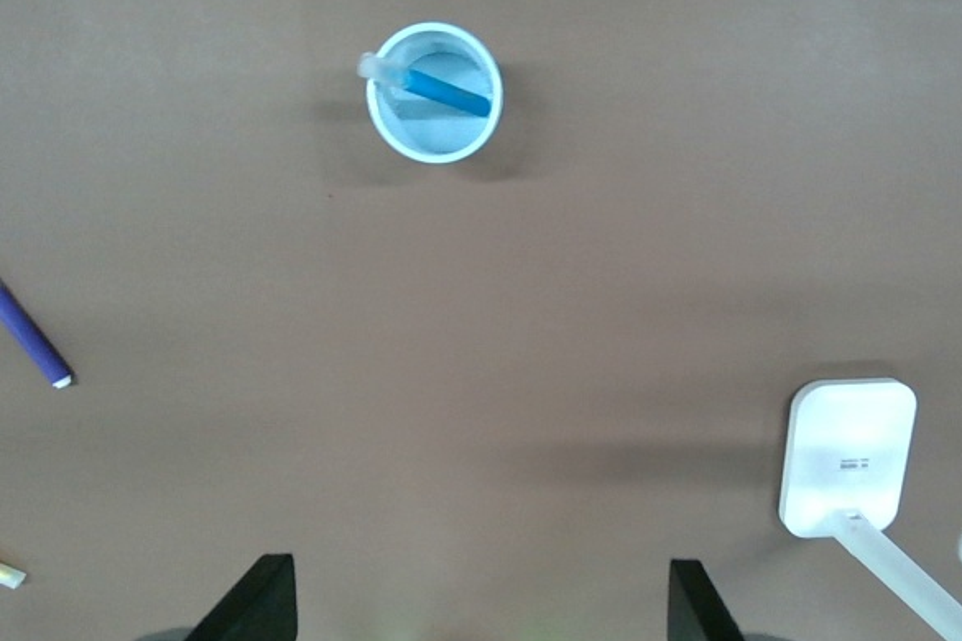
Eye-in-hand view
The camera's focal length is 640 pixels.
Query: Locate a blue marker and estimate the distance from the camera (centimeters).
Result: (448,91), 47.6 centimetres
